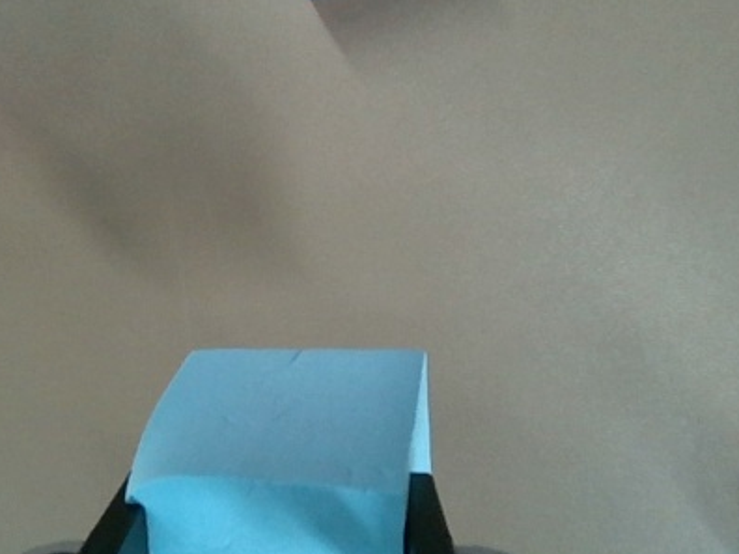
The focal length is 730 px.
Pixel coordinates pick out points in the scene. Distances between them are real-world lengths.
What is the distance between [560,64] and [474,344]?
0.398ft

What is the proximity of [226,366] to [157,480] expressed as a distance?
4.1 cm

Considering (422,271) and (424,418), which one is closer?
(424,418)

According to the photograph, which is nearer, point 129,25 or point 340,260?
point 129,25

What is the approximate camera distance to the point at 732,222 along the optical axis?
0.30 meters

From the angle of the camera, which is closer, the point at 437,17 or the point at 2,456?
the point at 437,17

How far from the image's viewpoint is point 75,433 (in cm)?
33.5

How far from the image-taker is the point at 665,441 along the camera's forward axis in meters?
0.34

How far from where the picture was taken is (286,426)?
148 millimetres

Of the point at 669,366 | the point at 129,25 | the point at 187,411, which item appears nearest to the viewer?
the point at 187,411

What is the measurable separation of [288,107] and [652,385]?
200 millimetres

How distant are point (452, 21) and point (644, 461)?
21.5 cm

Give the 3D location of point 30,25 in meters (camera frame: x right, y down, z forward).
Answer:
(-0.134, -0.100, 0.275)

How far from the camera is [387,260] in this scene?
308 millimetres

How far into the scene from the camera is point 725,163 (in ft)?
0.97

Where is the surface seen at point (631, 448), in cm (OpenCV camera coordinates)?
(11.9, 7.8, 33.9)

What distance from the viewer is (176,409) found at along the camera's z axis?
0.15 meters

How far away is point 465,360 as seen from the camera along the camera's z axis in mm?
323

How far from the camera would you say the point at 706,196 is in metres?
0.30

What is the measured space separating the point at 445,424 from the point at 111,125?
19.6 centimetres

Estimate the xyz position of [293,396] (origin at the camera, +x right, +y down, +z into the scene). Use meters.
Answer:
(-0.017, 0.026, 0.158)

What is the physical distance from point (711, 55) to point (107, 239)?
254 millimetres

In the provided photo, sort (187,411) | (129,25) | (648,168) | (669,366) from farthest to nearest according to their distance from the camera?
(669,366) > (648,168) > (129,25) > (187,411)
